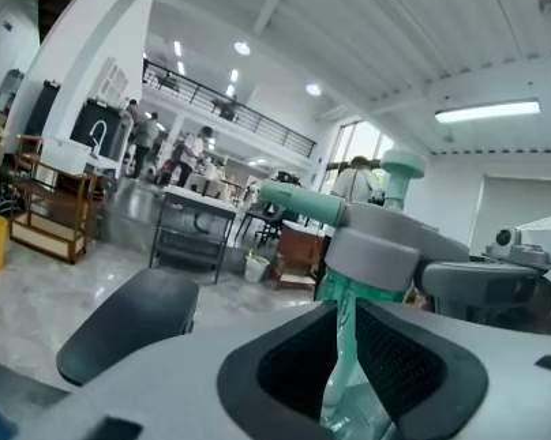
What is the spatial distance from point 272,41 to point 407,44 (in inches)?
60.78

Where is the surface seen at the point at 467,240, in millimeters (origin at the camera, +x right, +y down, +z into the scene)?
(3129, 446, 2479)

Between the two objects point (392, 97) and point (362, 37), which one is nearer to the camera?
point (362, 37)

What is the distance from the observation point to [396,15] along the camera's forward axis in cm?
107.3

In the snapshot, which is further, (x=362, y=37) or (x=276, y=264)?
(x=276, y=264)

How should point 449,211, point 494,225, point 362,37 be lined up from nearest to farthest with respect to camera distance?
1. point 362,37
2. point 494,225
3. point 449,211

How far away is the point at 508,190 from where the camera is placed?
6.242ft

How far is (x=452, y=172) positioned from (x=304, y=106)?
3.635m

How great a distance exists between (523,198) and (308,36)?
394.1 cm

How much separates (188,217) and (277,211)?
1.070m

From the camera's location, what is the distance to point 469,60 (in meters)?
1.023

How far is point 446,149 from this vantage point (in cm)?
279.4

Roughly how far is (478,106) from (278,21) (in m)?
2.406

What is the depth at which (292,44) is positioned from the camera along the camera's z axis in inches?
80.39

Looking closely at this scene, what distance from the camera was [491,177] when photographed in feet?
7.105

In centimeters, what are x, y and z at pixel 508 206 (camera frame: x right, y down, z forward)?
(357.4, -11.3, 190.1)

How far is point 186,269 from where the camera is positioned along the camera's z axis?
7.578 ft

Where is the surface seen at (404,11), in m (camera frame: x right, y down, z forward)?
(0.943, -1.794, 0.991)

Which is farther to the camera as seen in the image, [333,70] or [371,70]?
[333,70]

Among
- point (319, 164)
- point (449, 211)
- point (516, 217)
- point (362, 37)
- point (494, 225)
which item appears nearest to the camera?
point (362, 37)

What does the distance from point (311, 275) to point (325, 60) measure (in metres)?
2.835

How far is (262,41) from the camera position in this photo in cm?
195.7

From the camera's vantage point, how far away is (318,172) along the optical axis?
473.3 cm
